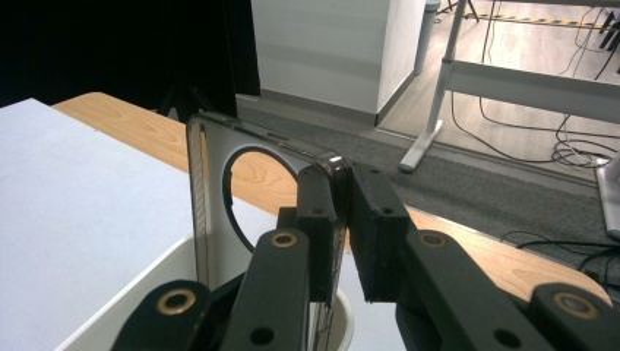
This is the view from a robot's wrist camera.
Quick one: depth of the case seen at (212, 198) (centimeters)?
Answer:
~16.8 cm.
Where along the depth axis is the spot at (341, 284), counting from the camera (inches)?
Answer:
~10.5 in.
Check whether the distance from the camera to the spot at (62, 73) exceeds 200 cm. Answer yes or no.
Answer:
No.
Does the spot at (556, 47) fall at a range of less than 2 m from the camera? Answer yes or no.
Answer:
No.
